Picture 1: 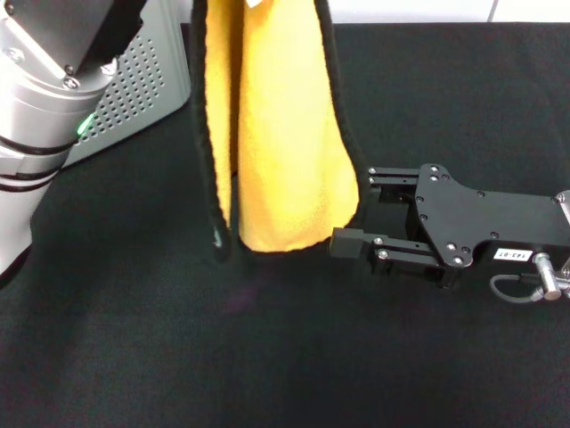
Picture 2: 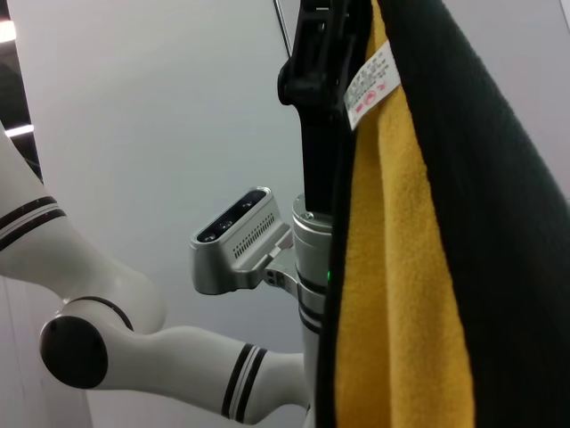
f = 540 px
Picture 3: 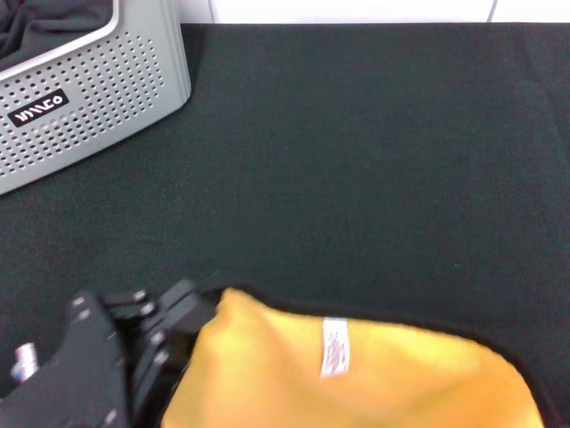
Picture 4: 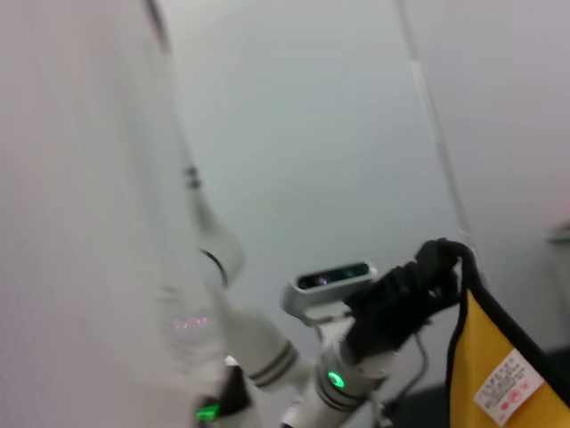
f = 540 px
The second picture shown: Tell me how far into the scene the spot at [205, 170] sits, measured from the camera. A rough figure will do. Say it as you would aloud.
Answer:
seventy-three centimetres
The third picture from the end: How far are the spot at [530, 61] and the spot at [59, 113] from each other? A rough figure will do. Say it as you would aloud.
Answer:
sixty-three centimetres
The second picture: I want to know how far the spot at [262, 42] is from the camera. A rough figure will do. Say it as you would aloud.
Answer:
seventy-three centimetres
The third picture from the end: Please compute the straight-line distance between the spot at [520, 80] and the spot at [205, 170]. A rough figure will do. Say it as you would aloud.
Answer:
forty-one centimetres
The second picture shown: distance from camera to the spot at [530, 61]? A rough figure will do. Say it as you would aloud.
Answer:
sixty-six centimetres
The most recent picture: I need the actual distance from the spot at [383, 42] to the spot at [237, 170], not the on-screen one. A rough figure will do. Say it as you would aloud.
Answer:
twenty-eight centimetres
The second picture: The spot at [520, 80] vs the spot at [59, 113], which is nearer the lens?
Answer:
the spot at [520, 80]
